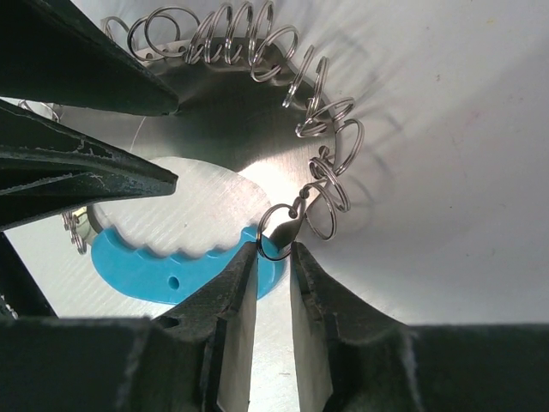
Relative to the camera, the spot at 386,64 sits at a depth of 12.4 cm.
As the crow flies, the spot at 355,245 to the spot at 366,20 is 8.0 cm.
The spot at 355,245 lies at roughly 14.2 cm from the camera.
Depth-wise, of the spot at 253,101 and the spot at 541,132, the nearer is the spot at 541,132.
Comparing the spot at 366,20 with the spot at 250,96, the nearer to the camera is the spot at 366,20.
From where the picture was taken, the spot at 299,215 is about 14.9 cm away.
The actual distance between the spot at 541,132 and the spot at 299,215 is close to 8.5 cm.
The 3D distance between the spot at 253,101 and the spot at 386,64 comes to 5.3 cm.
